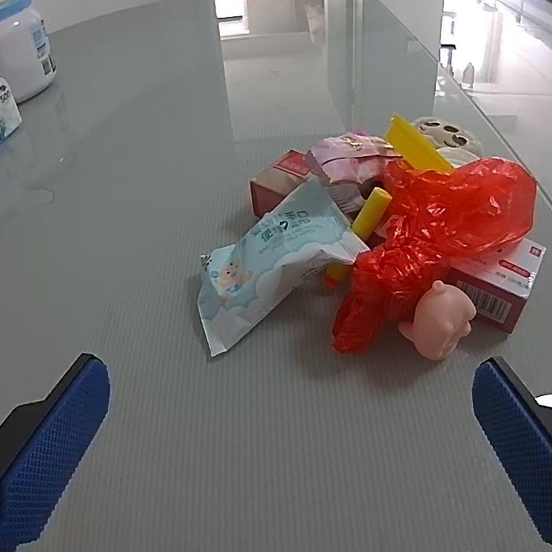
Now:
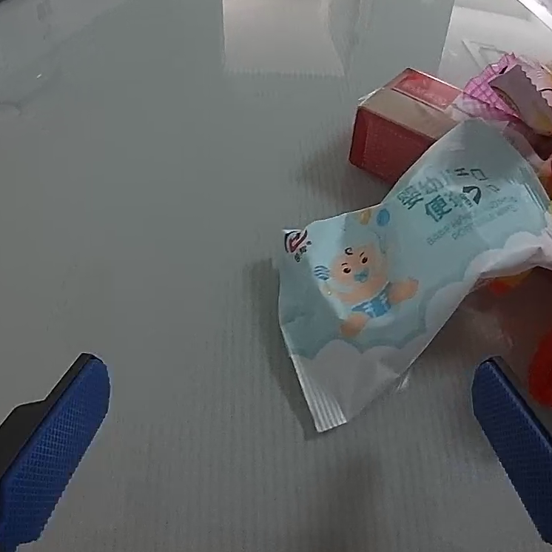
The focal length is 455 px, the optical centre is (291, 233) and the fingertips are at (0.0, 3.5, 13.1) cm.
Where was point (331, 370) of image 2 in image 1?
[218, 325]
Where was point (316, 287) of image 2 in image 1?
[211, 282]
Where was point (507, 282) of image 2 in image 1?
[331, 276]
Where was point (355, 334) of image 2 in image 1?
[225, 302]
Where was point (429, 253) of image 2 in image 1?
[259, 258]
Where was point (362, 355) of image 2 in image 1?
[228, 312]
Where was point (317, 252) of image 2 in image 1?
[213, 265]
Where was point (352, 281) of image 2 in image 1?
[229, 278]
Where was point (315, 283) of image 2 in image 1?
[210, 280]
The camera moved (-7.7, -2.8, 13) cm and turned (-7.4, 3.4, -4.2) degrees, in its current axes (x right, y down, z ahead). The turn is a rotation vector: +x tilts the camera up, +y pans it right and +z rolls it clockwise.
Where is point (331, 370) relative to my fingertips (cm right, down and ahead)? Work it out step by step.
In image 1: (218, 325)
Lens distortion: small
With the camera's turn undone = (218, 325) rotated by (7.4, -3.4, 4.2) degrees = (187, 259)
Parallax in x = 187 − 331 = -144 px
Pixels from centre = 187 − 291 = -104 px
Depth = (focal length × move right − pixels from centre × move ahead) ÷ parallax = (455 × (-7.7) − (-104) × 13) ÷ (-144) = (-3503.5 − (-1352)) ÷ (-144) = -2151.5 ÷ (-144) = 14.9 cm
Right of the camera = (x − centre x) × depth ÷ focal length = (331 − 291) × 14.9 ÷ 455 = 1.3 cm
Down from the camera = (y − centre y) × depth ÷ focal length = (370 − 233) × 14.9 ÷ 455 = 4.5 cm
Offset = (right, down, depth) − fingertips = (1.3, 4.5, 14.9) − (0.0, 3.5, 13.1) = (1.3, 1.0, 1.8) cm
Between the fingers? maybe
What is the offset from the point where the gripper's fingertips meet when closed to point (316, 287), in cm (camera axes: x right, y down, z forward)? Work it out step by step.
In image 1: (211, 282)
Lens distortion: small
With the camera's turn undone = (211, 282) rotated by (7.4, -3.4, 4.2) degrees = (182, 216)
Parallax in x = 182 − 316 = -134 px
Pixels from centre = 182 − 291 = -109 px
Depth = (focal length × move right − pixels from centre × move ahead) ÷ parallax = (455 × (-7.7) − (-109) × 13) ÷ (-134) = (-3503.5 − (-1417)) ÷ (-134) = -2086.5 ÷ (-134) = 15.6 cm
Right of the camera = (x − centre x) × depth ÷ focal length = (316 − 291) × 15.6 ÷ 455 = 0.9 cm
Down from the camera = (y − centre y) × depth ÷ focal length = (287 − 233) × 15.6 ÷ 455 = 1.9 cm
Offset = (right, down, depth) − fingertips = (0.9, 1.9, 15.6) − (0.0, 3.5, 13.1) = (0.9, -1.6, 2.5) cm
Between the fingers? no
